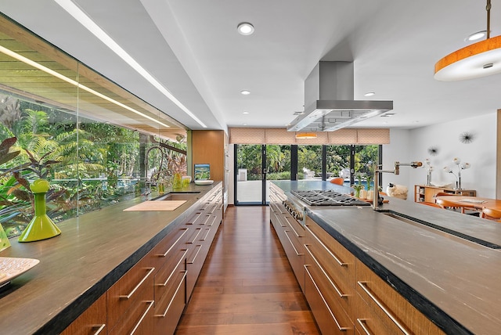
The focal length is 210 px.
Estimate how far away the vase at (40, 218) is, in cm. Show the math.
Edges: (39, 179), (39, 240)
Physical size ≈ 32.4 cm
Size in the image = 240 - 179 = 61 px
Distance = focal length · physical size / size in the image = 210 · 32.4 / 61 = 111.5 cm
